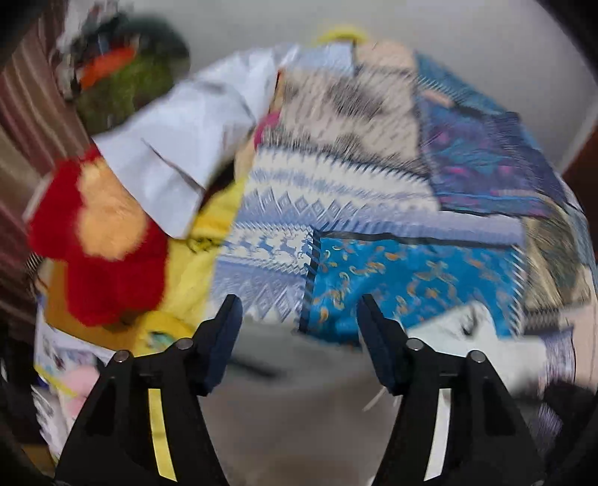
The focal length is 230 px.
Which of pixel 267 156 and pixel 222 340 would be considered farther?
pixel 267 156

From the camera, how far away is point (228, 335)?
0.091 m

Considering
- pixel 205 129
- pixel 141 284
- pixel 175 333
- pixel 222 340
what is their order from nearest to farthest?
1. pixel 222 340
2. pixel 175 333
3. pixel 141 284
4. pixel 205 129

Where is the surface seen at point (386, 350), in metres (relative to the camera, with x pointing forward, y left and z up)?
(0.075, -0.032, -0.041)

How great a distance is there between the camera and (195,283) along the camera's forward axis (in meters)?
0.231

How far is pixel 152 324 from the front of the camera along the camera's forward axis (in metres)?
0.187

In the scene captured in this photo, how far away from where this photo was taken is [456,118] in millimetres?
329

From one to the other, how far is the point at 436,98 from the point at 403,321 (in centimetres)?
42.2

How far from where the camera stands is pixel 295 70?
1.072 ft

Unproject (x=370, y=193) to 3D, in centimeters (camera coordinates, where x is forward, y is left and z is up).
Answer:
(25.4, -8.3, 5.6)

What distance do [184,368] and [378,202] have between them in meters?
0.234

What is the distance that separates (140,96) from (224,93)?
92.8 cm

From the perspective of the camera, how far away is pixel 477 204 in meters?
0.221

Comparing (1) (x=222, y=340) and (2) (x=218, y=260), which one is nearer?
(1) (x=222, y=340)

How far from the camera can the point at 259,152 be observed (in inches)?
10.57

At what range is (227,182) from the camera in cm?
30.7

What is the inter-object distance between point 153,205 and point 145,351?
0.175m

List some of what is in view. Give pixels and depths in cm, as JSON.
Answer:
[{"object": "white shirt", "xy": [187, 142], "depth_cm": 27.5}, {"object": "garment", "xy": [268, 349], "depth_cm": 17.2}, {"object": "bedspread", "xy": [411, 269], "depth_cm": 20.2}, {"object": "red plush toy", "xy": [105, 243], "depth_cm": 20.0}]
